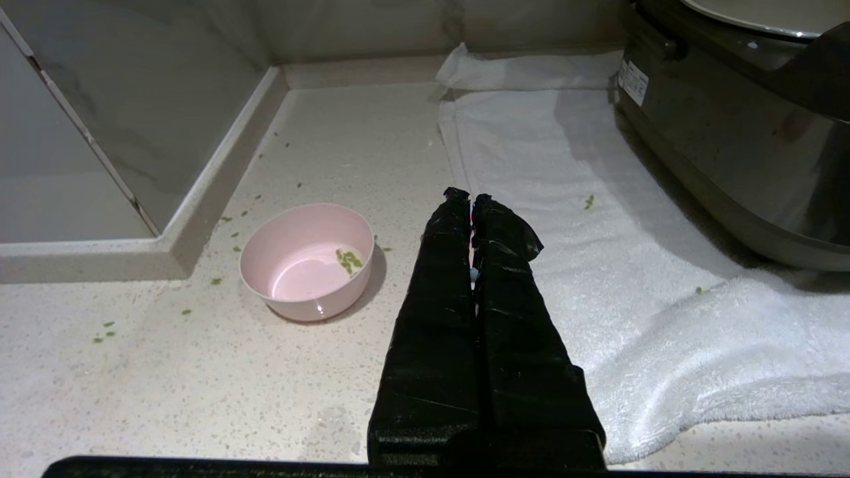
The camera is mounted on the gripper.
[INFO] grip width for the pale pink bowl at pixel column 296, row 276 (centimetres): 11.6
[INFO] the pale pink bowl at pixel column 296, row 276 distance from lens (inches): 16.3
